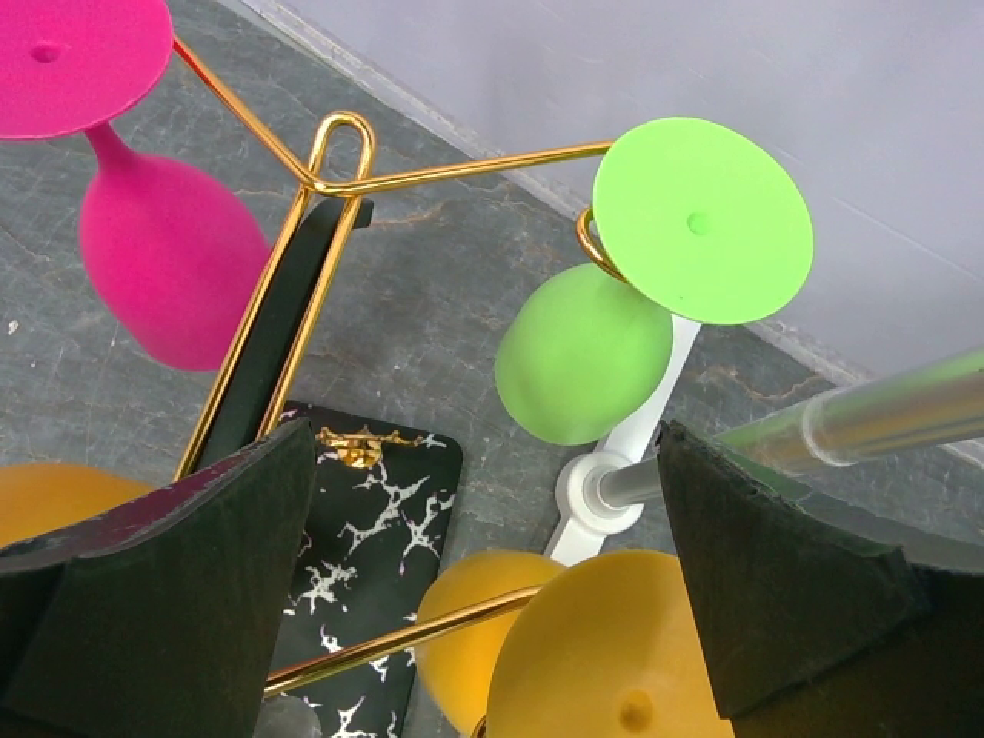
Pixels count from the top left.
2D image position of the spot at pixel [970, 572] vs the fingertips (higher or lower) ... lower
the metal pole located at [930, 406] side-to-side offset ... 114 mm right
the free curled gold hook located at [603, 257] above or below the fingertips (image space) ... above
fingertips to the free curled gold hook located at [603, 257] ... 77 mm
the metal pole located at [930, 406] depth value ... 151 mm
